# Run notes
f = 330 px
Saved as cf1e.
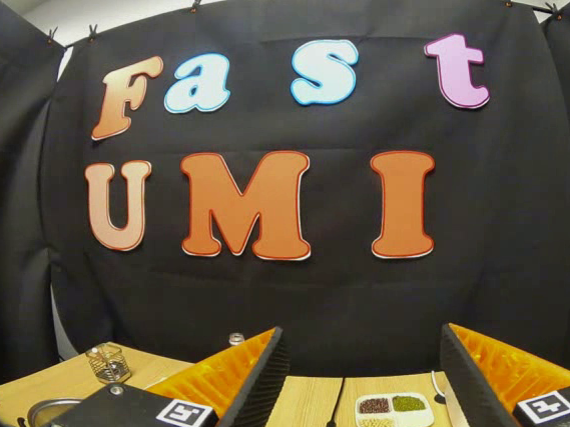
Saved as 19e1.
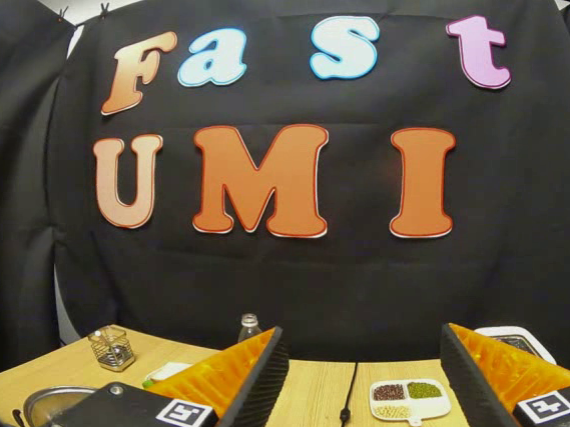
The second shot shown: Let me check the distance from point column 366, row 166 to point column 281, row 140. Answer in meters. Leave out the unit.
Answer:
0.215
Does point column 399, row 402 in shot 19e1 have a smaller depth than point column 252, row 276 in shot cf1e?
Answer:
yes
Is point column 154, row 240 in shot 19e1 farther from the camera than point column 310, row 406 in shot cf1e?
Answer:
yes
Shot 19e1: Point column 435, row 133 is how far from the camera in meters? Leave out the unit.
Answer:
0.667
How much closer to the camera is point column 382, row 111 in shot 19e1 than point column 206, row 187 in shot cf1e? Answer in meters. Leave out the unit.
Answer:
0.121
